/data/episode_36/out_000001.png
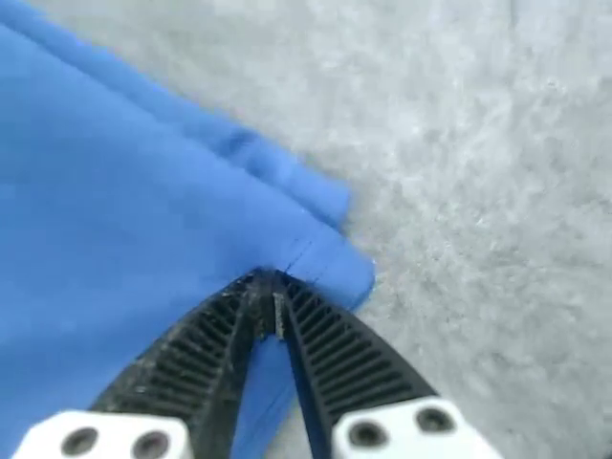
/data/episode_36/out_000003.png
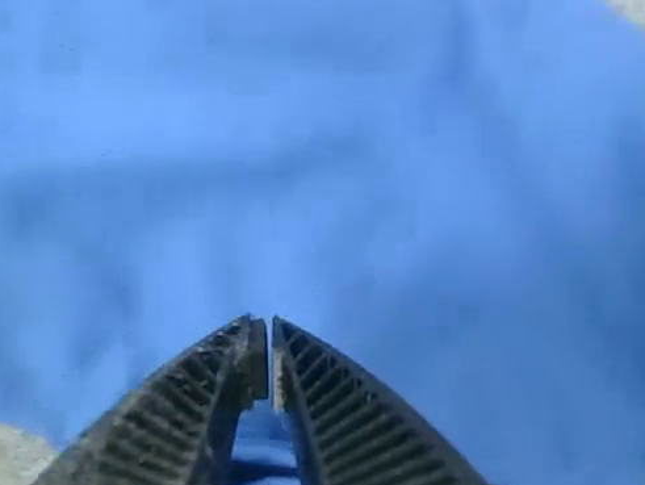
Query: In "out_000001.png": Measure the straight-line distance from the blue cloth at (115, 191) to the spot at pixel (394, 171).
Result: roughly 8.3 centimetres
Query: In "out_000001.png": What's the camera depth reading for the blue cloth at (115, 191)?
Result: roughly 12.5 centimetres
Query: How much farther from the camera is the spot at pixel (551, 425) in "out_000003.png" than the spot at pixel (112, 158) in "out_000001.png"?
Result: 3.8 centimetres
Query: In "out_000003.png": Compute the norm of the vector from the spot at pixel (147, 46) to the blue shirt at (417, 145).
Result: roughly 7.0 centimetres
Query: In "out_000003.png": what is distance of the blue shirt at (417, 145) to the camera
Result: roughly 14.8 centimetres
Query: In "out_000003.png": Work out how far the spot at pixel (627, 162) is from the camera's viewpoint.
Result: roughly 14.9 centimetres
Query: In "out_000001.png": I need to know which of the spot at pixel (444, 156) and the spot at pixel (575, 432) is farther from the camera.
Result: the spot at pixel (575, 432)
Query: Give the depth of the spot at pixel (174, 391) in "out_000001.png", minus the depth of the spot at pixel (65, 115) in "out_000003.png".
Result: -6.1 centimetres
